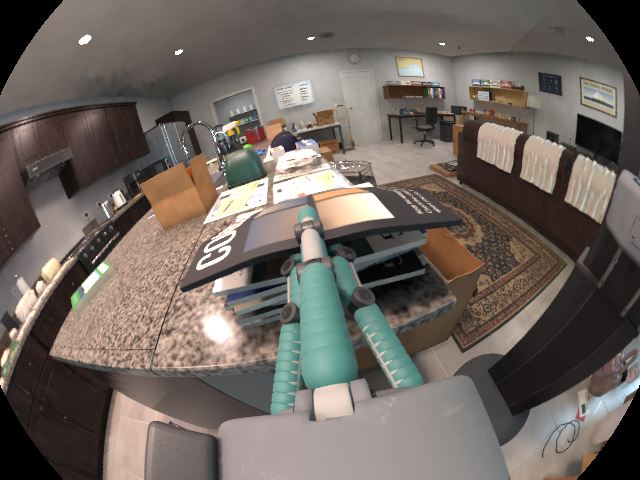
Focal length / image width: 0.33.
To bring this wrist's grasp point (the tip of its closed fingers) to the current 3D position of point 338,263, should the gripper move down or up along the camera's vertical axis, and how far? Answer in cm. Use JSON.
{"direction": "down", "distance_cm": 2.0}

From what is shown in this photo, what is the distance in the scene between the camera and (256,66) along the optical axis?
3.60 meters

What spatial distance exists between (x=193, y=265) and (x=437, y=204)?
0.25 metres

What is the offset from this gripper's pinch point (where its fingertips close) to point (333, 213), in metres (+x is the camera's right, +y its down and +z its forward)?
(0.018, -0.019, 0.008)

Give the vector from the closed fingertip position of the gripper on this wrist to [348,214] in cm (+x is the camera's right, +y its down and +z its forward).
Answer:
(3.1, -1.8, 0.1)

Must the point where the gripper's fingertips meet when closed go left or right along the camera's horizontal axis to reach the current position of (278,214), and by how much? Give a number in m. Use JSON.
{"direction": "left", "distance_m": 0.034}

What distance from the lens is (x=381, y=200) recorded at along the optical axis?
0.20 m

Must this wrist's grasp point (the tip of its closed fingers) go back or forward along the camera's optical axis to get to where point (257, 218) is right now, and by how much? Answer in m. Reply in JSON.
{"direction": "forward", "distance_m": 0.035}

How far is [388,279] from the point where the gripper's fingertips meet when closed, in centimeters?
12.6

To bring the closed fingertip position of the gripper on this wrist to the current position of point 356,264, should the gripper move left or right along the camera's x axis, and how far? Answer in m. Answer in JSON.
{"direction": "right", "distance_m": 0.050}

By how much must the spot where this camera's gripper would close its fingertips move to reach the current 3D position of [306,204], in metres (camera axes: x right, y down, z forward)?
(-0.007, -0.032, 0.035)

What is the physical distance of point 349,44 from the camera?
3362mm

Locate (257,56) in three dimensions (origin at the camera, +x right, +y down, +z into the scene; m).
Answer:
(-1.309, -3.842, 3.118)

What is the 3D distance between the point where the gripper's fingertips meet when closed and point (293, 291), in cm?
5.8

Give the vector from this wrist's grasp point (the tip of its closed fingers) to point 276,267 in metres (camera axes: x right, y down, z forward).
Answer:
(-0.045, 0.037, 0.071)

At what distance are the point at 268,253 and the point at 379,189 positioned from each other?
15.8 cm

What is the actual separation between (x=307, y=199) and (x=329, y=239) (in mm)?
104

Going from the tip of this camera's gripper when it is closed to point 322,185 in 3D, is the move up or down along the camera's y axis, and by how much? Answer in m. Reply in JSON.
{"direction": "up", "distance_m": 0.146}

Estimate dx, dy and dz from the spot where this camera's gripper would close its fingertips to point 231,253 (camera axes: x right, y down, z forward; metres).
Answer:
(-0.071, 0.016, -0.003)

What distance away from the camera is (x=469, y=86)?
12.273 feet
